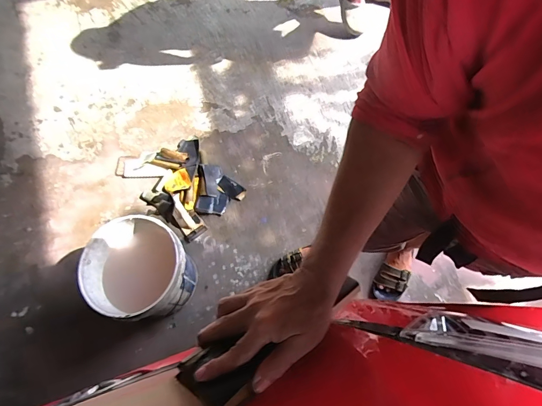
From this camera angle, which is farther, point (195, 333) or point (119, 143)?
point (119, 143)

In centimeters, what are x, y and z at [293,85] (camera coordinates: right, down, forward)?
(10.3, -54.3, 161.8)

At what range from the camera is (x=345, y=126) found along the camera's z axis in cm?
153.3

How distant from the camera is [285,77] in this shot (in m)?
1.63

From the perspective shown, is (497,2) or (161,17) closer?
(497,2)

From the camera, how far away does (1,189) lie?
147.6 centimetres

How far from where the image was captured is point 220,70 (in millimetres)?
1652

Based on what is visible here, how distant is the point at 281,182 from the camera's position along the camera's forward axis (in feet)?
4.74

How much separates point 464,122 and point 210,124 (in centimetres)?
130.8

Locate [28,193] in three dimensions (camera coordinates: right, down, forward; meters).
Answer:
(-1.032, -0.040, 1.487)

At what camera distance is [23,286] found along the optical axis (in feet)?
4.35

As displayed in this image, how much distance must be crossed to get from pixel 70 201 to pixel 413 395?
56.79 inches

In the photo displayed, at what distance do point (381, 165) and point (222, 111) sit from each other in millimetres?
1285

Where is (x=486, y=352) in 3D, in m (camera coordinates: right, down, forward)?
(0.245, 0.171, 0.398)

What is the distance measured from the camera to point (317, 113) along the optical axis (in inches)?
60.86

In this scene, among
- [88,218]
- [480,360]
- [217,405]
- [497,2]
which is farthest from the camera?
[88,218]

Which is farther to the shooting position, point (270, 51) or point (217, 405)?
point (270, 51)

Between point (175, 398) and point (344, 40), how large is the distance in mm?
1708

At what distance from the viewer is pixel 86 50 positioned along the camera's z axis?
174.1 cm

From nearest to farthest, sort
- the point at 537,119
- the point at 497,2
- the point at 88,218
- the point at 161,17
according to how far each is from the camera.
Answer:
the point at 497,2 < the point at 537,119 < the point at 88,218 < the point at 161,17

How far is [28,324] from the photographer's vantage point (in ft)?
4.24

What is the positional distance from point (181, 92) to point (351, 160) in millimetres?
1390

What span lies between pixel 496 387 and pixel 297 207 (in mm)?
1063
